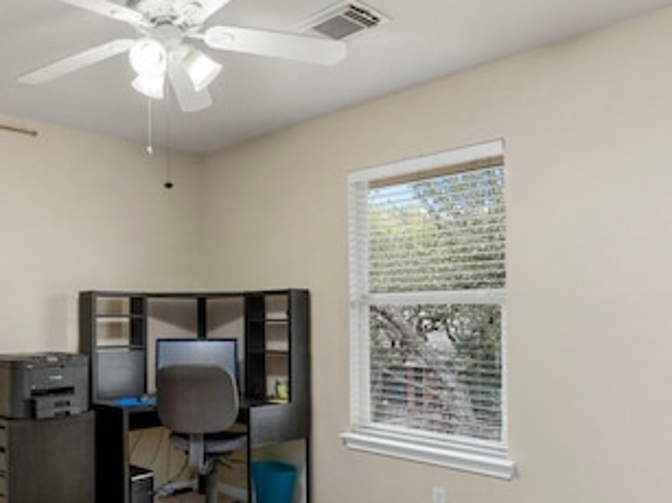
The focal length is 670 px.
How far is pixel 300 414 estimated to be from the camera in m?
3.93

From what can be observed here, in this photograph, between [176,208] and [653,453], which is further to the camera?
[176,208]

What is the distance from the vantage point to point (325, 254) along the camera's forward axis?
4.03m

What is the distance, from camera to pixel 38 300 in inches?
147

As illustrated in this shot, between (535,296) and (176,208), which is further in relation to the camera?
(176,208)

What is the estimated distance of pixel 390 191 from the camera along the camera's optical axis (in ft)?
12.6

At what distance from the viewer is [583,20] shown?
9.79ft

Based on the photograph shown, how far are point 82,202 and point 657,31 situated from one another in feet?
9.98

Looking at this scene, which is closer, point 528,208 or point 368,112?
point 528,208

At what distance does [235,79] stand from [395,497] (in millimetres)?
2308

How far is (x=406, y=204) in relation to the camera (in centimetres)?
378

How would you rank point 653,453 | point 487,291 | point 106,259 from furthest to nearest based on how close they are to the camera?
point 106,259
point 487,291
point 653,453

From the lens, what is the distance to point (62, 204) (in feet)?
12.9

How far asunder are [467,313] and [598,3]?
1441 mm

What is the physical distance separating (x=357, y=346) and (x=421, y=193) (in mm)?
911

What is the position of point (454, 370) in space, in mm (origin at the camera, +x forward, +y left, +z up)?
(3534, -578, -615)

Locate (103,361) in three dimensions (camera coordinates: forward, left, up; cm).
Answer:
(394, 144, -68)

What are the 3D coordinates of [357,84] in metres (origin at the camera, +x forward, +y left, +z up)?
(3.55, -0.08, 0.83)

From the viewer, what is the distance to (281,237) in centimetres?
427

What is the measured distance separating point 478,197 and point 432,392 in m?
1.01

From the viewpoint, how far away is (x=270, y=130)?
430 cm

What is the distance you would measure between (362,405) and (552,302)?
1227mm

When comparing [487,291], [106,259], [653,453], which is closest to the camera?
[653,453]
